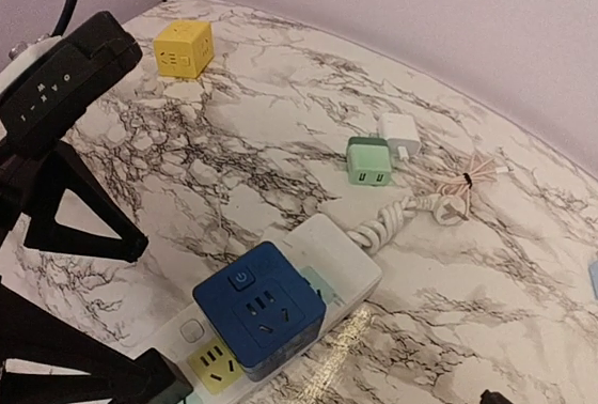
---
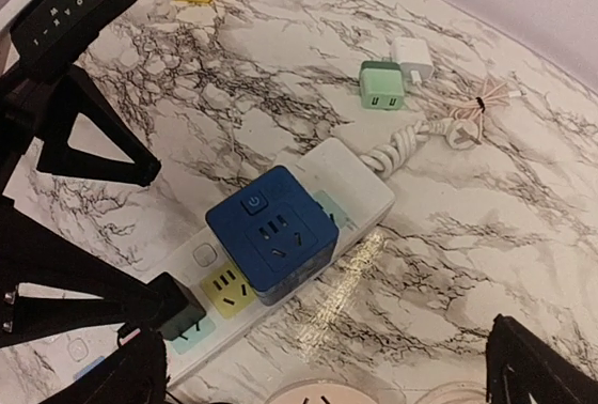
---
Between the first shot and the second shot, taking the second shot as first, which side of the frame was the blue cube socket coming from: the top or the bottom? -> the top
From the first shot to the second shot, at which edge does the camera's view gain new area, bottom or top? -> bottom
